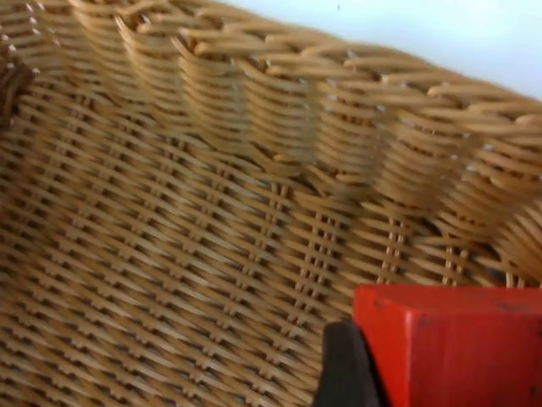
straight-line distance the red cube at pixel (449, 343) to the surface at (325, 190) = 114 mm.
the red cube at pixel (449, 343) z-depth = 86 mm.
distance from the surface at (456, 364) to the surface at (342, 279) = 101 mm.
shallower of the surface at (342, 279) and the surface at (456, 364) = The surface at (456, 364).
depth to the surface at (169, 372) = 192 mm.
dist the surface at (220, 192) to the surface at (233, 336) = 56 mm.
